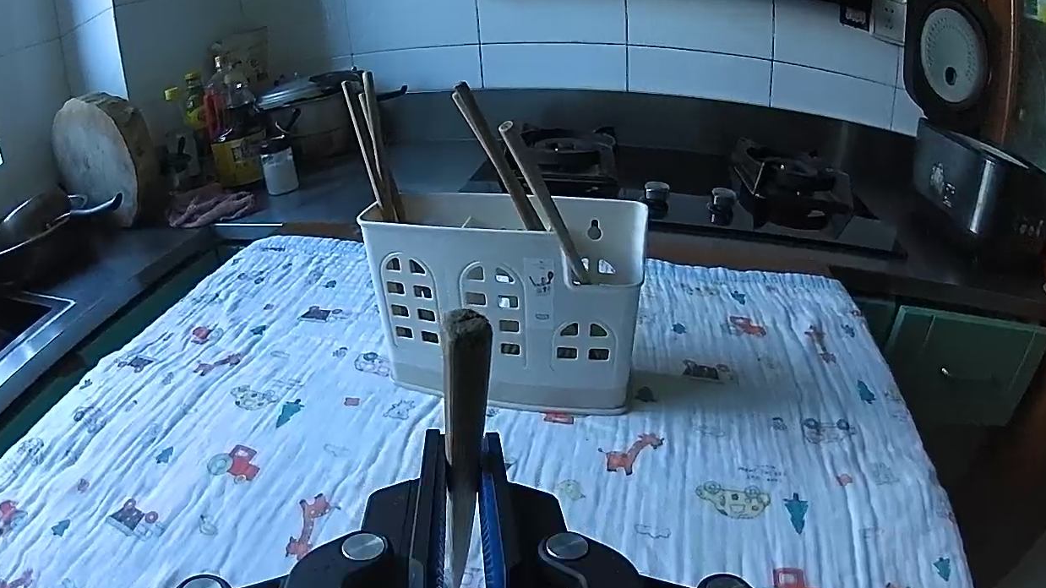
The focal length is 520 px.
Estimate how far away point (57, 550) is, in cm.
27.2
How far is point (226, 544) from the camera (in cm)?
29.1
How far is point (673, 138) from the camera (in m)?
1.011
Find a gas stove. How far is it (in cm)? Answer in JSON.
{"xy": [768, 193], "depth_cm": 74.7}
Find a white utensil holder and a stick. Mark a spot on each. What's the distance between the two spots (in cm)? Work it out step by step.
White utensil holder: at (463, 247), depth ≈ 32.9 cm
Stick: at (520, 152), depth ≈ 29.4 cm
Offset across the image ≈ 6.2 cm
Depth offset = 32.9 - 29.4 = 3.5 cm
Straight-line distance = √(offset across the image² + depth offset²) = √(6.2² + 3.5²) = 7.1 cm
